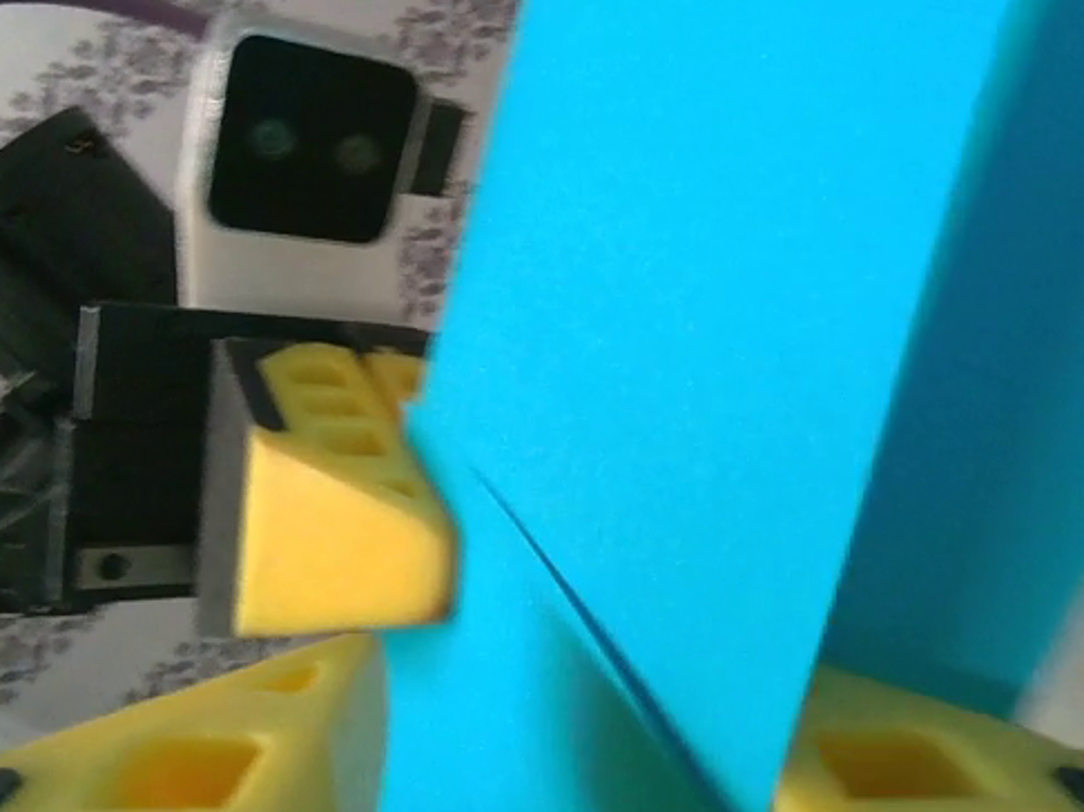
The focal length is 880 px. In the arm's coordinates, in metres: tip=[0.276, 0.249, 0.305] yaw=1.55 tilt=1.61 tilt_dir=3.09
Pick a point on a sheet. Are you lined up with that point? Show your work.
Sheet: pixel (779, 250)
Going straight down, the gripper lands at: (555, 696)
Gap right in the image ≈ 0.045 m
Gap up in the image ≈ 0.002 m
Image right, in the arm's axes = (cos(yaw), sin(yaw)) = (cos(1.55), sin(1.55)) = (0.021, 1.000)
Image up, in the arm's axes = (-sin(yaw), cos(yaw)) = (-1.000, 0.021)
Move = gap right × image right + gap up × image up = 0.045 × (0.021, 1.000) + 0.002 × (-1.000, 0.021) = (-0.001, 0.045) m
New position = tip + move = (0.276, 0.249) + (-0.001, 0.045) = (0.275, 0.294) m
Distance to move = √((-0.001)² + 0.045²) = 0.045 m
Lined up (within 0.02 m)? 0.045 ≥ 0.02, so no
